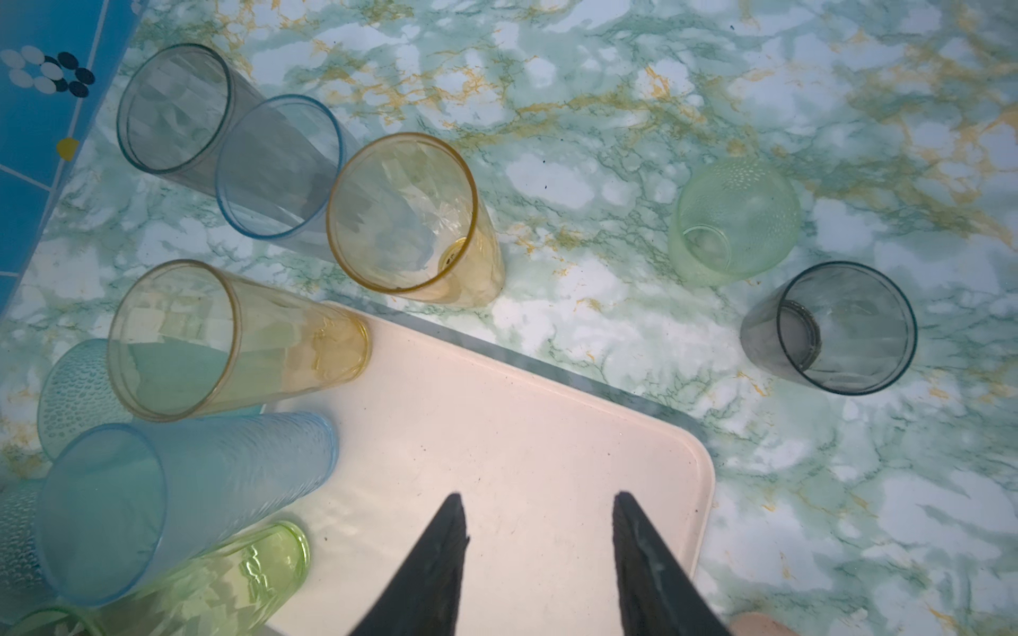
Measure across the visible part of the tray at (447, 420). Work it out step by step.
Physical span ~ 31.7 cm
Opposite edges: (333, 474), (713, 474)
Apparent span = 713 - 333 = 380 px
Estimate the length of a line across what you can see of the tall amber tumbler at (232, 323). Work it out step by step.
Physical span ~ 7.4 cm
Opposite edges: (223, 271), (248, 405)
Apparent span = sqrt((248 - 223)**2 + (405 - 271)**2) = 136 px
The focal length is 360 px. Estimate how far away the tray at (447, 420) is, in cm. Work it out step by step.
Depth = focal length * physical span / apparent span = 360 * 31.7 / 380 = 30.0 cm
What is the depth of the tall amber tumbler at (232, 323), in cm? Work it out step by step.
Depth = focal length * physical span / apparent span = 360 * 7.4 / 136 = 19.6 cm
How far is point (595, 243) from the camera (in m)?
0.32
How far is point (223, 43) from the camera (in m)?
0.42
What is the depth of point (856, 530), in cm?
25.8
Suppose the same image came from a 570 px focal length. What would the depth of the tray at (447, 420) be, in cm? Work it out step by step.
Depth = focal length * physical span / apparent span = 570 * 31.7 / 380 = 47.5 cm
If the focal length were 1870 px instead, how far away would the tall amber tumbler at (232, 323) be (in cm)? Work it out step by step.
Depth = focal length * physical span / apparent span = 1870 * 7.4 / 136 = 101.8 cm
